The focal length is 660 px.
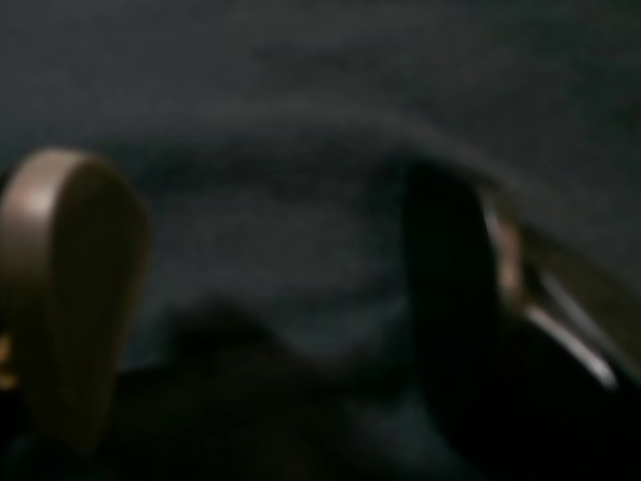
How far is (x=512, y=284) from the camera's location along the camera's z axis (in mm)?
82

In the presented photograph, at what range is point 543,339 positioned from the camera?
77 millimetres

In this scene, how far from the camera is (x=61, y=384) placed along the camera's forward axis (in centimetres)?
8.3

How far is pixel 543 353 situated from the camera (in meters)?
0.077

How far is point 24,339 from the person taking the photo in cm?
7.9

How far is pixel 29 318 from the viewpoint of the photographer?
0.078 meters

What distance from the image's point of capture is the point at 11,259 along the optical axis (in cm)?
7.5
